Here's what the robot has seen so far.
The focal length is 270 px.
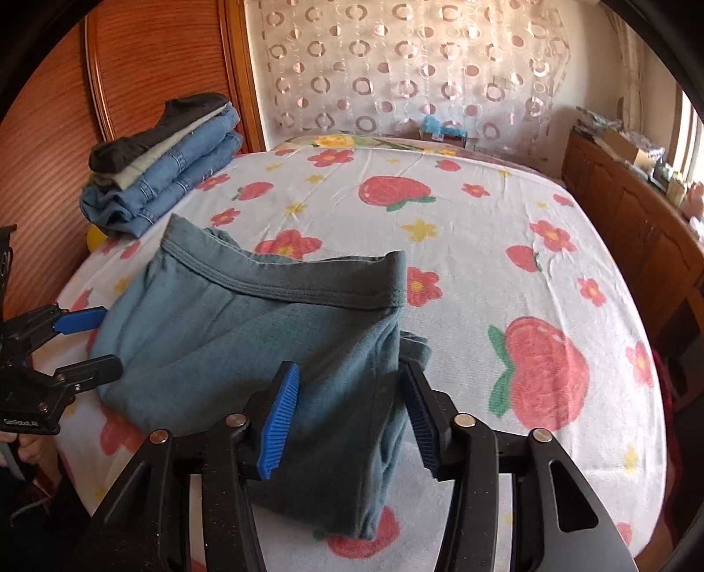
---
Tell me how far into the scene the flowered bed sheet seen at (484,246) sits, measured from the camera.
8 inches

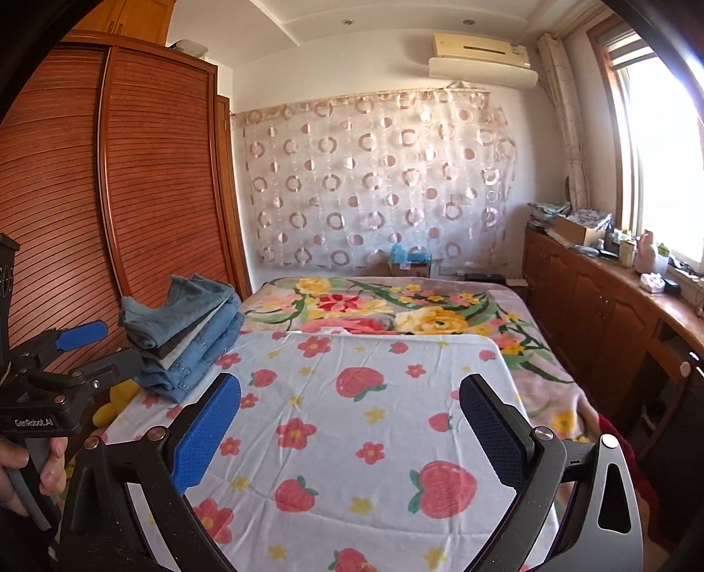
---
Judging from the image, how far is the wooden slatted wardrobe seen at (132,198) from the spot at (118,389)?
27 inches

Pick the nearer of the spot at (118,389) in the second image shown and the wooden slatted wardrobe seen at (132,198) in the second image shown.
the spot at (118,389) in the second image shown

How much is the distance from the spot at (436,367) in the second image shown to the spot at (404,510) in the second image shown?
11 inches

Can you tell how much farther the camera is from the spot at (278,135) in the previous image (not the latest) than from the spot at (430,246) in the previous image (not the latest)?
68 inches

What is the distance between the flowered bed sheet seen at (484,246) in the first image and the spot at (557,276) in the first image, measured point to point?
3 inches

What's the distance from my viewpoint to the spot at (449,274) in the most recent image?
82 inches

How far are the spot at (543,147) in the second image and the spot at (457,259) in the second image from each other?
48 inches

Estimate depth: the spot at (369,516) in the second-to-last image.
3 inches

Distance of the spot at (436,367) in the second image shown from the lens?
18 inches

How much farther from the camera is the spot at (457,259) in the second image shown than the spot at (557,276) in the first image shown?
74 inches

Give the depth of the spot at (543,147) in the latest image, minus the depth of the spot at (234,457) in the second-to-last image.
58 inches

